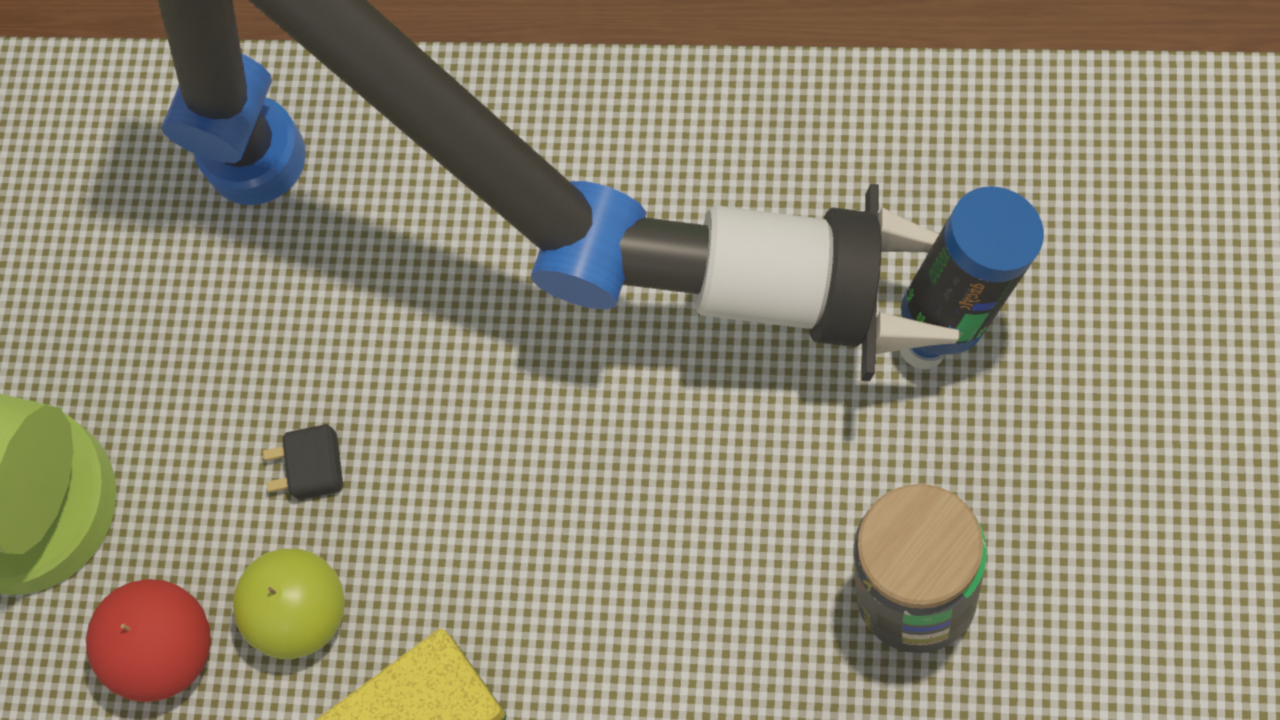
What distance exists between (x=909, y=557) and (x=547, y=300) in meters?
0.35

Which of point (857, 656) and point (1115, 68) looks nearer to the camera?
point (857, 656)

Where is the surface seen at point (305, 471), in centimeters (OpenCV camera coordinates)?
(-22.0, 7.3, 131.5)

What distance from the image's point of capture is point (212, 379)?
4.490 feet

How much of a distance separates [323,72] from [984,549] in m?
0.60

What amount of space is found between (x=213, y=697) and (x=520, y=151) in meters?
0.42

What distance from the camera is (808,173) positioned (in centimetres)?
136.6

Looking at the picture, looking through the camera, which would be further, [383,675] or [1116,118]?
[1116,118]

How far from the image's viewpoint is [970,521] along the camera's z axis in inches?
44.60

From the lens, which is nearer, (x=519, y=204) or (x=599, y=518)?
(x=519, y=204)

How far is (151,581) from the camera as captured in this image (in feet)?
4.17

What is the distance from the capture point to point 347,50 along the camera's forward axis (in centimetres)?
108.4

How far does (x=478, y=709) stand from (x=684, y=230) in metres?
0.32

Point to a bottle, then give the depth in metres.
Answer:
(972, 269), 1.155 metres

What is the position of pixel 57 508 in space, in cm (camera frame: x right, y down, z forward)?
(-37.3, 9.5, 128.3)

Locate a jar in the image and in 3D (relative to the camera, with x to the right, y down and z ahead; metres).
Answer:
(919, 567), at (0.157, 0.117, 1.128)

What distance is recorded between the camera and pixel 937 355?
1290mm

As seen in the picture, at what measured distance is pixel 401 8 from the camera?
221.8cm

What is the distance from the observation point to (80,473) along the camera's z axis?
4.330 feet
